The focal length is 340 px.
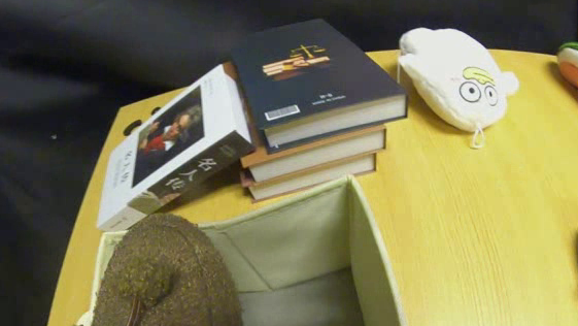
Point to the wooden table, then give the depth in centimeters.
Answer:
(483,212), 36.0 centimeters

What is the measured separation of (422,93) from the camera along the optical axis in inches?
18.02

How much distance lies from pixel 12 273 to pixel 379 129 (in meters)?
0.951

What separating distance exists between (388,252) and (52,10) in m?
0.795

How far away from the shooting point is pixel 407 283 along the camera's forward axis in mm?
322

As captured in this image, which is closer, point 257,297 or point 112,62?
point 257,297

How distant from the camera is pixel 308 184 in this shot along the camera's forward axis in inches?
16.97

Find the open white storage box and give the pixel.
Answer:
(379, 305)

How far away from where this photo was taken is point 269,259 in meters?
0.274

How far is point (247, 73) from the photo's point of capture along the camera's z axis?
447 mm

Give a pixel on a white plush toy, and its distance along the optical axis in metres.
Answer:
[456, 88], 0.406 metres

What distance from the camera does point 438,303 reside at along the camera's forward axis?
297mm

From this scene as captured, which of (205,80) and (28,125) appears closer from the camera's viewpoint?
(205,80)

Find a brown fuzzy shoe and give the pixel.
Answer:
(157, 316)

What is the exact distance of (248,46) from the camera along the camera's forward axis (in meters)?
0.513

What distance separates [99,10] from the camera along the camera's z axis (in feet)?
1.860

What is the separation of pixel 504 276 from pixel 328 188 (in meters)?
0.255

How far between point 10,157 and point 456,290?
1.046 meters

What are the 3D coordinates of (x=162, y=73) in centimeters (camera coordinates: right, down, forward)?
(-27.1, -24.4, 71.1)

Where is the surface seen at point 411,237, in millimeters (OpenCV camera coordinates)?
(142, 89, 359)

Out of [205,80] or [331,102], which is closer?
[331,102]
